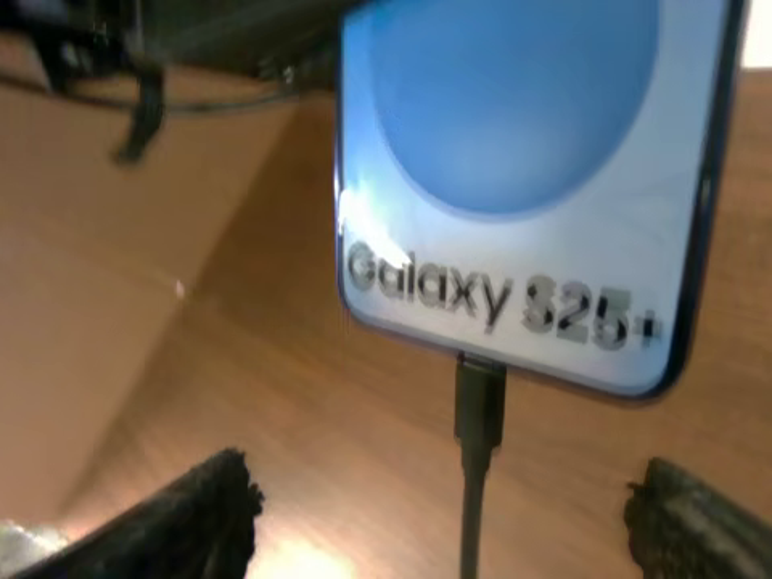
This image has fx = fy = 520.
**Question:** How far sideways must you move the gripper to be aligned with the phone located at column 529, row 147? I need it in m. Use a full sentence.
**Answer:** I need to move sideways to line up with the phone, and the move is 0.014 meters right.

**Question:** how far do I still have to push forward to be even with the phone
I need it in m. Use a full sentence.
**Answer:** The approach-axis offset between the TCP and the phone is 0.018 meters.

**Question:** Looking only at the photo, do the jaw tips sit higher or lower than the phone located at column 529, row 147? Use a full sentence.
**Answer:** The jaw tips are lower in the photo.

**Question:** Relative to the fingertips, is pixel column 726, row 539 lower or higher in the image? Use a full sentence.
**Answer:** Pixel column 726, row 539 is lower in the image.

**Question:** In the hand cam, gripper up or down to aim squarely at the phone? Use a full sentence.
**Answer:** To face the phone head-on, the arm should shift in its camera frame up.

